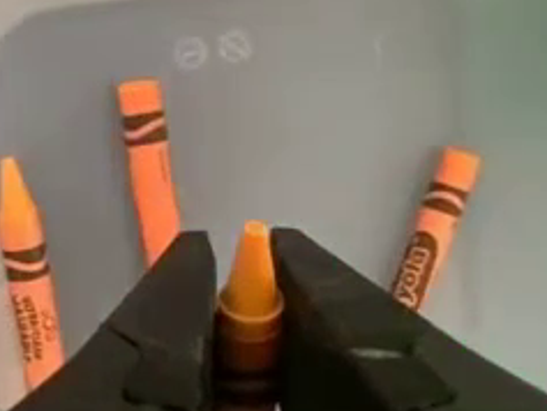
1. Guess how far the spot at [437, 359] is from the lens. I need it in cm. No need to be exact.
~7 centimetres
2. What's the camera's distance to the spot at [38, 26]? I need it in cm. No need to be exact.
~14 centimetres
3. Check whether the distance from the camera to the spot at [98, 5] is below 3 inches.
nope
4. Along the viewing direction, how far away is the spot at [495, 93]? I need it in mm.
~187 millimetres
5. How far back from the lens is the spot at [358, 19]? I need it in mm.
~169 millimetres
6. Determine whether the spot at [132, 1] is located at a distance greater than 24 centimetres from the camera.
nope
